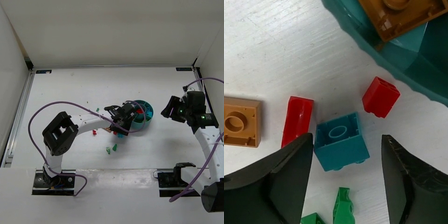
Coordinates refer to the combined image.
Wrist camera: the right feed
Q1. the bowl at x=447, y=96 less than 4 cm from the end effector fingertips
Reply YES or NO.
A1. NO

